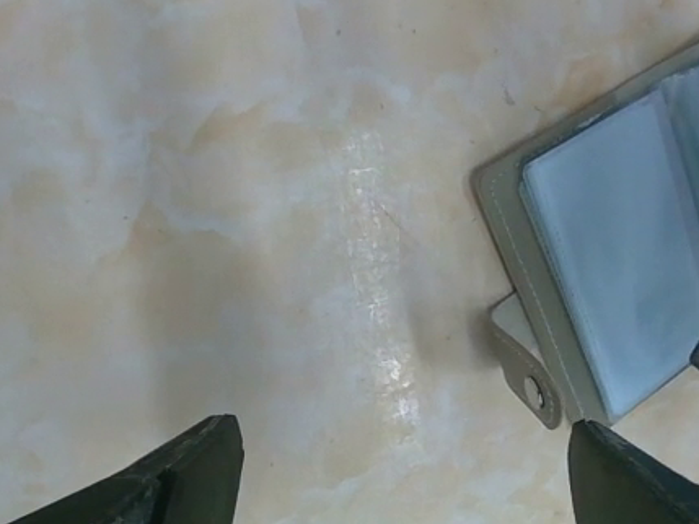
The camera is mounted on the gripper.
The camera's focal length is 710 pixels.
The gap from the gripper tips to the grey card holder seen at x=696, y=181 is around 6.1 inches.
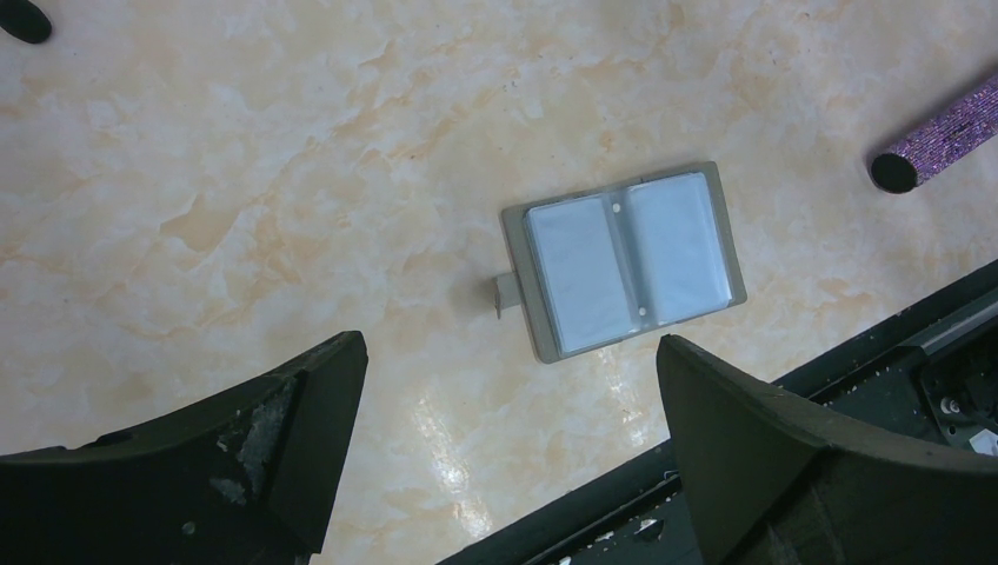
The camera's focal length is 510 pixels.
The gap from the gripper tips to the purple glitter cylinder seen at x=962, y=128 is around 17.2 inches.
